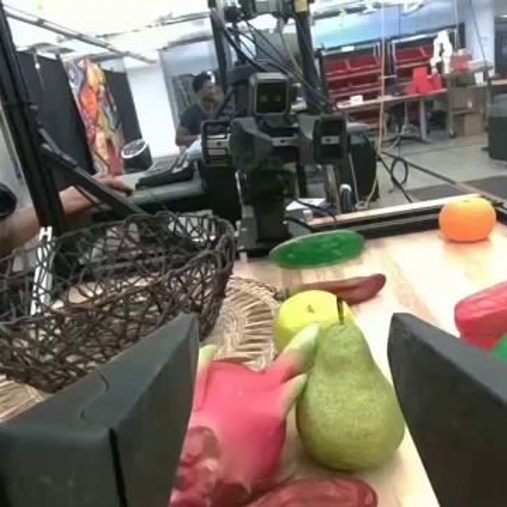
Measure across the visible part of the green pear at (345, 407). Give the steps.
Real span ≈ 8.7 cm
Endpoints: (322, 337), (365, 468)
Span in the image = √((365 - 322)² + (468 - 337)²) = 138 px
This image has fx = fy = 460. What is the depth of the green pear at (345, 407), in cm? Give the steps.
Depth = focal length × real span / span in the image = 460 × 8.7 / 138 = 29.0 cm
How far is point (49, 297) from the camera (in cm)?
67.3
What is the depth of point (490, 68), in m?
5.04
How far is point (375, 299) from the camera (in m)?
0.56
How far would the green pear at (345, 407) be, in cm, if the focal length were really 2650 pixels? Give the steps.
Depth = focal length × real span / span in the image = 2650 × 8.7 / 138 = 167.1 cm
